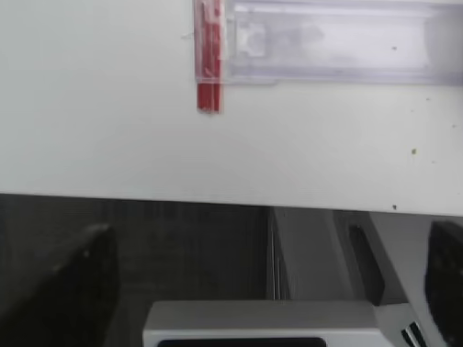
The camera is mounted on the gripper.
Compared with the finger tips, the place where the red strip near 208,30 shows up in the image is higher.
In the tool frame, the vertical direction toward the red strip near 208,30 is up.
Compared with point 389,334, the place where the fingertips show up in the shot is higher.
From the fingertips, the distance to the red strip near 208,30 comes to 11.7cm.
